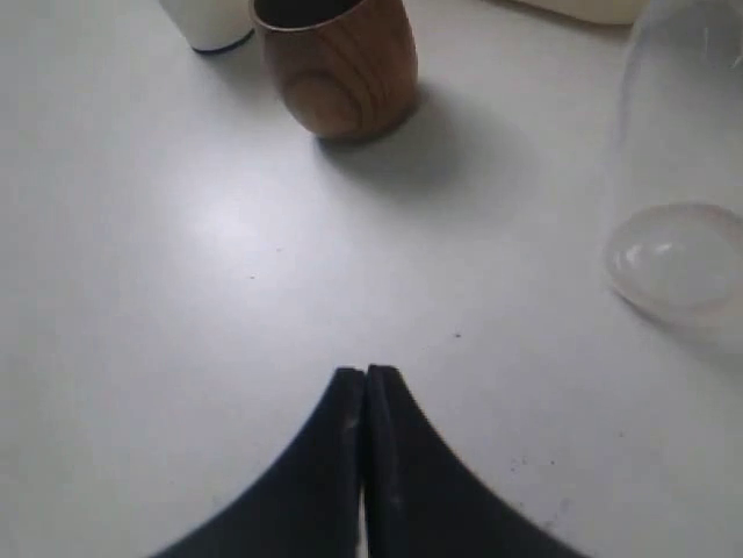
After a 30 cm push forward along its pointing axis, is the end effector still shy of the wooden cup? no
What two moves in the plane at right angles to the fingers would put the TCP in line with the wooden cup in centimetres? left by 1.0 cm / up by 6.3 cm
